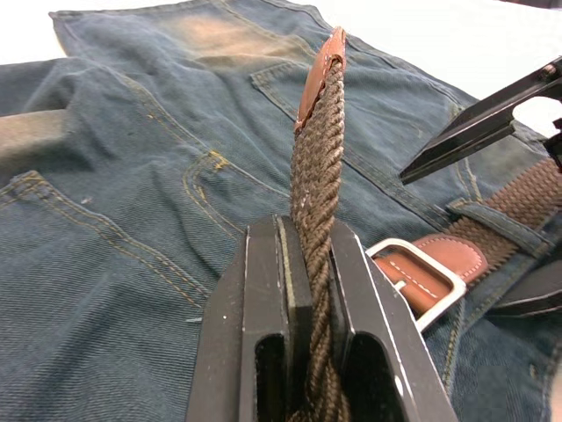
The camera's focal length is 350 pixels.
Give me the range from the camera to the braided belt at (x=315, y=184). Reply in plain English.
Answer:
Estimated at 3.0 in.
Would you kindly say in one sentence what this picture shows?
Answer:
The picture shows a dark gripper holding a brown woven belt above a pair of blue jeans laid on a white surface.
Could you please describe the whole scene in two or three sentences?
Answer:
A pair of blue denim jeans with faded patches and tan stitching lies on a white surface. A brown braided belt with tan leather ends and a pale metal buckle runs through a belt loop, and its other end is held up between the dark jaws of a gripper in the foreground. Parts of another dark gripper or tool reach in from the right side.
